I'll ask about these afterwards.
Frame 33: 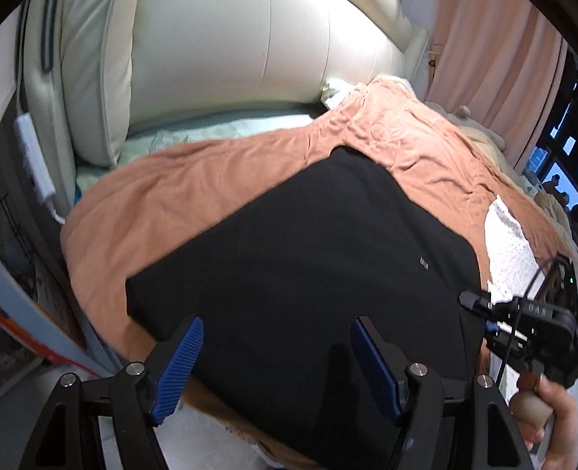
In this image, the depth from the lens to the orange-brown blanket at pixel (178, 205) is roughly 22.6 cm.
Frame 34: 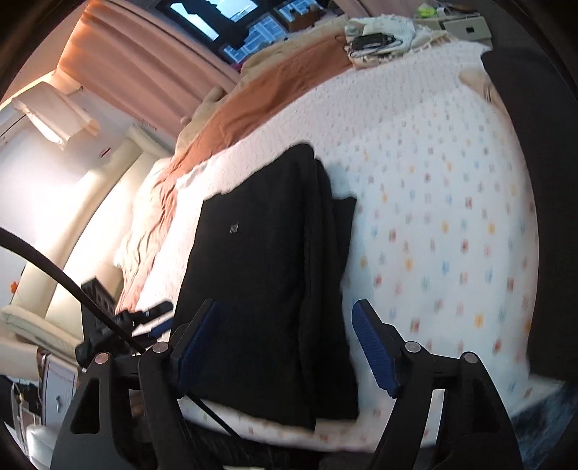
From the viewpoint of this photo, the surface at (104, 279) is 93.8 cm away.
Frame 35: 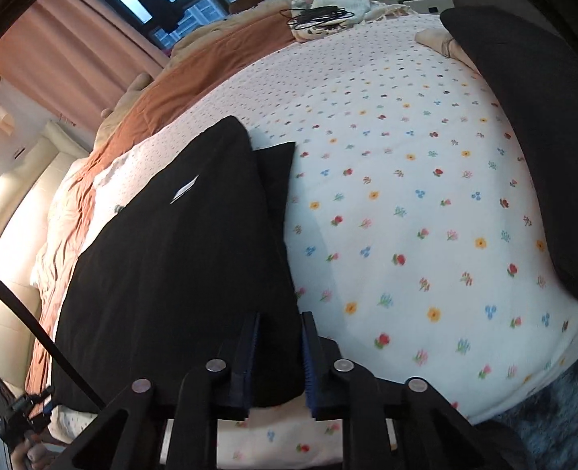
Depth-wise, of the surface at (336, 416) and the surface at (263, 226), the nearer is the surface at (336, 416).
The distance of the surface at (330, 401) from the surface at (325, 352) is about 2.3 cm.
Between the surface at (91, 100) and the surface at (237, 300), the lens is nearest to the surface at (237, 300).
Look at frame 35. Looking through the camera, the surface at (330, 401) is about 6.1 cm away.
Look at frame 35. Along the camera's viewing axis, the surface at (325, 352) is 8.3 cm out.
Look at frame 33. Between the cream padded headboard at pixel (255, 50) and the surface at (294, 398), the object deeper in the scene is the cream padded headboard at pixel (255, 50).
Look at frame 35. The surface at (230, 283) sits 13.8 cm from the camera.
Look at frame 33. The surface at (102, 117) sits 19.5 cm from the camera.
